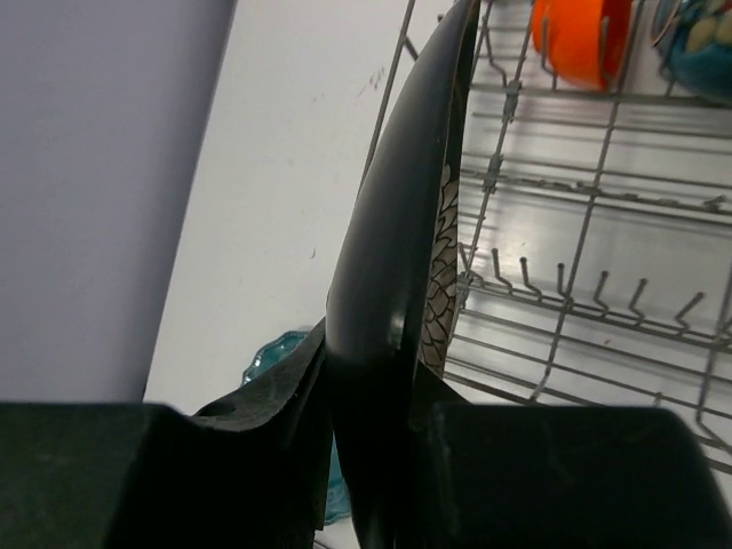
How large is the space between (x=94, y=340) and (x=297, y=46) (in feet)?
1.527

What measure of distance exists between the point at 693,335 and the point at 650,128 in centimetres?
17.8

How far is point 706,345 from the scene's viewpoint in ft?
1.180

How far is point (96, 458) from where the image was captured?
1.24 inches

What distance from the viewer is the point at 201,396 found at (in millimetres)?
581

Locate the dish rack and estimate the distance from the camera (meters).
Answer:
(573, 286), 0.410 meters

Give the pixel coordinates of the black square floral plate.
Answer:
(402, 228)

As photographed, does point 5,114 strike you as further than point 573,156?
Yes

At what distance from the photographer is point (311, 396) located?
0.279 ft

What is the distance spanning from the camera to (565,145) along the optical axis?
0.409 m

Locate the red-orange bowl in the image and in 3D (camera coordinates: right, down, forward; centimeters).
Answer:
(581, 40), at (15.3, -17.2, 33.0)

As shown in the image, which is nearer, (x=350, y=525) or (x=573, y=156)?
(x=573, y=156)

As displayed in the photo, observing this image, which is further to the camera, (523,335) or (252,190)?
(252,190)

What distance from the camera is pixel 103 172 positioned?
21.77 inches

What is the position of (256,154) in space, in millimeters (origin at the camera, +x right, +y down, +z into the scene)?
(-154, -152, 581)

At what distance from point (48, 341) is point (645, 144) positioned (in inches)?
26.47

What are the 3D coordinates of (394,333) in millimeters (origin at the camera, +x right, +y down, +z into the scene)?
(3, 10, 77)

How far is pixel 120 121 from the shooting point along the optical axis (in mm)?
558

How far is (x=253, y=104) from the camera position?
0.592m

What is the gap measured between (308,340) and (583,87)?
38.9 cm
